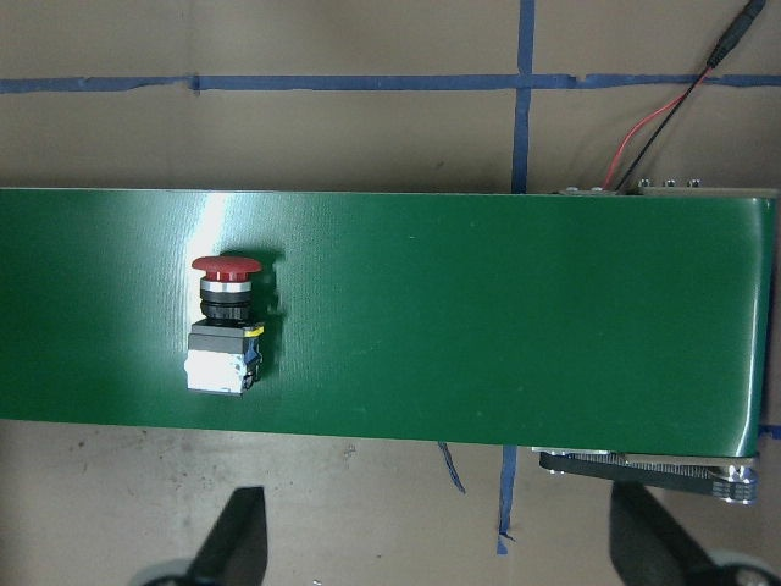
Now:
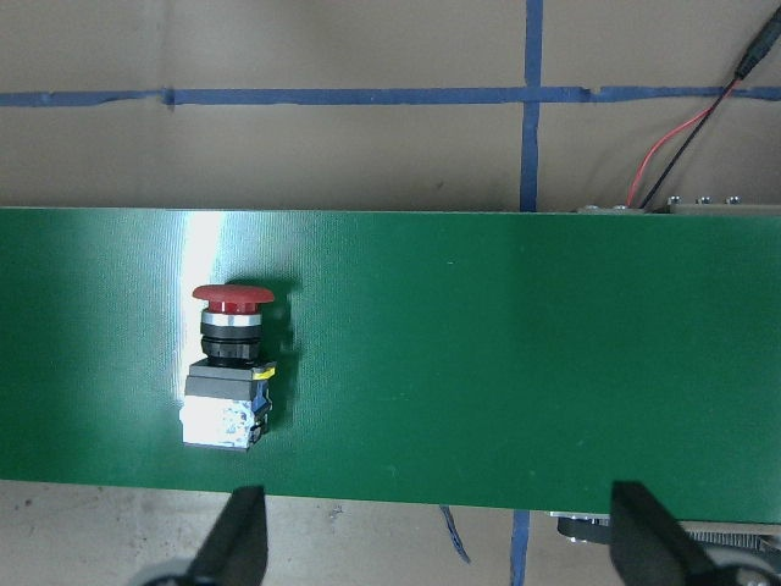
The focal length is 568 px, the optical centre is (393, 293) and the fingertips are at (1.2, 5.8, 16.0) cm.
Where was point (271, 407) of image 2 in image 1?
[261, 359]
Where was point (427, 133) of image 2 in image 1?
[429, 117]
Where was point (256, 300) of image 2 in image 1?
[246, 270]
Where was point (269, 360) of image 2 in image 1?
[258, 320]
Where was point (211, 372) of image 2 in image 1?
[210, 331]
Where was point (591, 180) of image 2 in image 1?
[576, 159]
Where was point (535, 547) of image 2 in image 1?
[521, 480]
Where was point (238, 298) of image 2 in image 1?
[231, 268]
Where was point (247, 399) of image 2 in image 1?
[240, 353]
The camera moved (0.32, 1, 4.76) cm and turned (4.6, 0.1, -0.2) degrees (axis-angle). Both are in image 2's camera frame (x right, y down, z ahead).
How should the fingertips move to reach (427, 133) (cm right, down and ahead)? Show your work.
Match in image 1: (429, 117)
Lens distortion: small
With the camera's turn undone = (429, 117) rotated by (-4.6, -0.1, 0.2) degrees = (428, 166)
Parallax in y = 166 − 133 = 33 px
Pixels from centre = 166 − 293 = -127 px
Depth = (focal length × move down − pixels from centre × move ahead) / parallax = (568 × 1 − (-127) × 4.76) / 33 = (568 − (-604.52)) / 33 = 1172.52 / 33 = 35.5 cm
Right of the camera = (x − centre x) × depth / focal length = (427 − 393) × 35.5 / 568 = 2.1 cm
Down from the camera = (y − centre y) × depth / focal length = (133 − 293) × 35.5 / 568 = -10.0 cm
From the fingertips = (right, down, depth) − fingertips = (2.1, -10.0, 35.5) − (1.2, 5.8, 16.0) = (0.9, -15.8, 19.5) cm
Is that point where the fingertips would close? no
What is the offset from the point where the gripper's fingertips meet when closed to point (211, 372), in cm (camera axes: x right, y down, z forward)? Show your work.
Match in image 1: (210, 331)
Lens distortion: small
With the camera's turn undone = (210, 331) rotated by (-4.6, -0.1, 0.2) degrees = (207, 377)
Parallax in y = 377 − 372 = 5 px, too small to triangulate
Depth ≈ 27.6 cm
Right of the camera = (x − centre x) × depth / focal length = (211 − 393) × 27.6 / 568 = -8.8 cm
Down from the camera = (y − centre y) × depth / focal length = (372 − 293) × 27.6 / 568 = 3.8 cm
From the fingertips = (right, down, depth) − fingertips = (-8.8, 3.8, 27.6) − (1.2, 5.8, 16.0) = (-10.0, -2.0, 11.6) cm
Is that point where the fingertips would close? no
